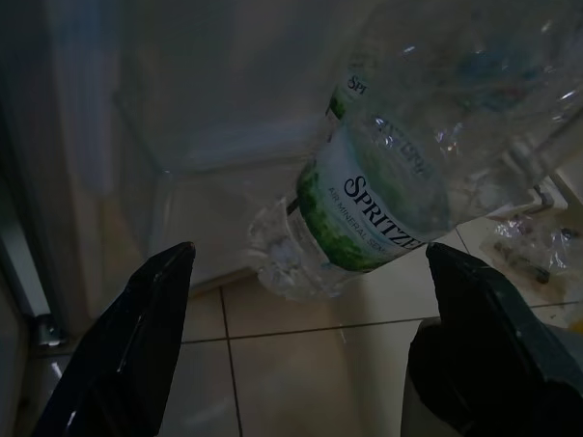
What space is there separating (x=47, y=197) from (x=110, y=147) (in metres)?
0.07

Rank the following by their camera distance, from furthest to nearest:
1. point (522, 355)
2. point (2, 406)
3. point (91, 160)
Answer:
point (2, 406), point (91, 160), point (522, 355)

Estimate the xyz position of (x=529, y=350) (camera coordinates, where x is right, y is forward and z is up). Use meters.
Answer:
(0.042, 0.068, -0.023)

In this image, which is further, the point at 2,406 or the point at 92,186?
the point at 2,406

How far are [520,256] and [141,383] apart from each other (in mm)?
974

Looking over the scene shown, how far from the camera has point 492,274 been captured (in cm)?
8.6

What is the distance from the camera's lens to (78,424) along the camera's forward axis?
0.197ft

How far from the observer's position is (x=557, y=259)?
91.5 cm

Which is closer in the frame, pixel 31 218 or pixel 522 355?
pixel 522 355

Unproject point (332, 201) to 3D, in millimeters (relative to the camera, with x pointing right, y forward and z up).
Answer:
(16, 151, 7)

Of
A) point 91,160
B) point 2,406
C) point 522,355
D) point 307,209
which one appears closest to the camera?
point 522,355

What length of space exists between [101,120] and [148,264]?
0.535 ft

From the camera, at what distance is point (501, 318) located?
0.07 m

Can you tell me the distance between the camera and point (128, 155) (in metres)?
0.27

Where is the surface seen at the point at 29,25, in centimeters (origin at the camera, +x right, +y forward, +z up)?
(-12.5, 18.3, 9.2)

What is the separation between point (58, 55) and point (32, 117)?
46 mm

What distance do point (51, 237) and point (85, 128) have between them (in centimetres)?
11.9

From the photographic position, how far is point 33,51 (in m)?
0.19

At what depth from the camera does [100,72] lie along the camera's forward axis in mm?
201

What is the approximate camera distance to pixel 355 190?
0.14 metres

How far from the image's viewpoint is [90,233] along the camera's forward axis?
0.31 m

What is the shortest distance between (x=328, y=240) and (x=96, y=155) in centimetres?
16.6
